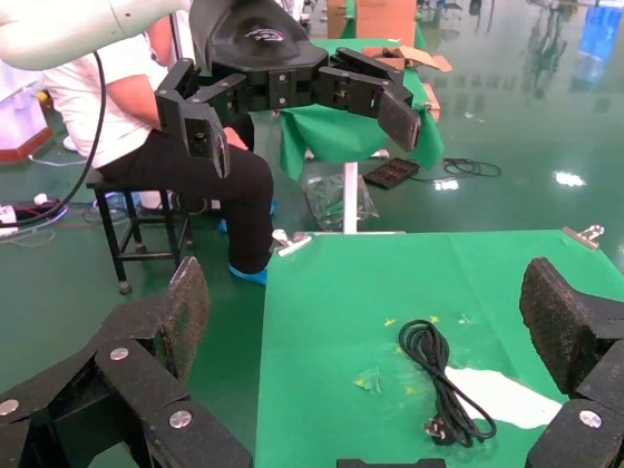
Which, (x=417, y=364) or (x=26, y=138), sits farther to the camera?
(x=26, y=138)

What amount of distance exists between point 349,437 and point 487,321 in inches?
11.06

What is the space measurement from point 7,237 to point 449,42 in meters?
3.434

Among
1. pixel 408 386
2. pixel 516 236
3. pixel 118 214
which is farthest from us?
pixel 118 214

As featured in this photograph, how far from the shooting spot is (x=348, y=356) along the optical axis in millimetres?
654

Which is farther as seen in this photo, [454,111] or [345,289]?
[454,111]

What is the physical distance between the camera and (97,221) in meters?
2.223

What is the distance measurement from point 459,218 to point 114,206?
4.852 feet

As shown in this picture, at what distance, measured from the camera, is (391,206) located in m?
2.059

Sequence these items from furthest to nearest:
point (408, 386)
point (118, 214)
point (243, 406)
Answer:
point (118, 214), point (243, 406), point (408, 386)

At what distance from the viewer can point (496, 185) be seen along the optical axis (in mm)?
2199

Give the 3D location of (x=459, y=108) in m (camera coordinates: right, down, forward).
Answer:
(0.913, -0.773, 2.972)

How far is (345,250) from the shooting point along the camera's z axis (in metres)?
0.863

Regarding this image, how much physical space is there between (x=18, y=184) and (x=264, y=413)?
2.429m

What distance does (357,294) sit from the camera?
76.0 centimetres

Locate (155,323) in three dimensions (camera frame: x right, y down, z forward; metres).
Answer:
(-0.035, 0.020, 0.111)

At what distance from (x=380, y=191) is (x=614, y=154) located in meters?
1.286

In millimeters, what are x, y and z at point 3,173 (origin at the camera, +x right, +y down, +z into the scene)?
(-1609, -317, 2593)

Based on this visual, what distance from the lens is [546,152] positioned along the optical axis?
8.042 feet

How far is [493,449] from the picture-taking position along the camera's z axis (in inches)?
20.88

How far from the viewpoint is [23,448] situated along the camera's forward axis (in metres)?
0.078

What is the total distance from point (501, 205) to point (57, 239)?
6.263ft
